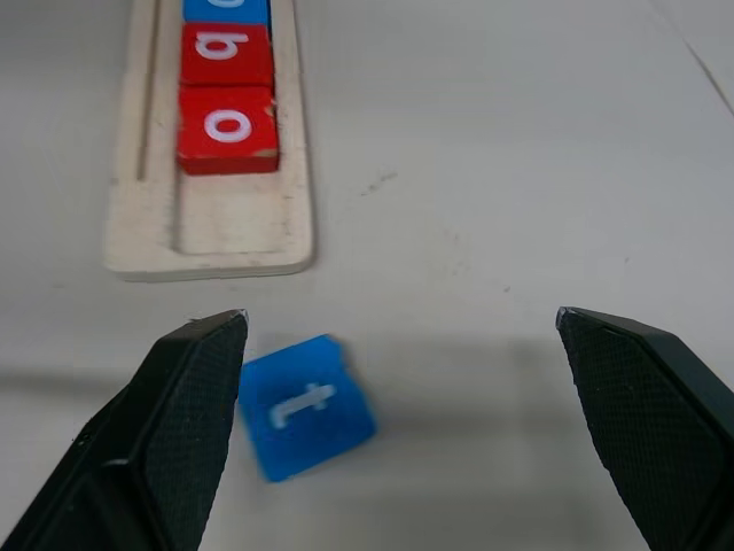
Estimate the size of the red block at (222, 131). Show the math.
Real size ≈ 3.1 cm
Edges: (178, 131), (276, 131)
Size in the image = 276 - 178 = 98 px
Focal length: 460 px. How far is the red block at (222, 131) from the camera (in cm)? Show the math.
Depth = focal length × real size / size in the image = 460 × 3.1 / 98 = 14.6 cm
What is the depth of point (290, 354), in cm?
12.1
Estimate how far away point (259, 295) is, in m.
0.13
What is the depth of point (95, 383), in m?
0.11
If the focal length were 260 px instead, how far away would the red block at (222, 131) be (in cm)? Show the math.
Depth = focal length × real size / size in the image = 260 × 3.1 / 98 = 8.2 cm
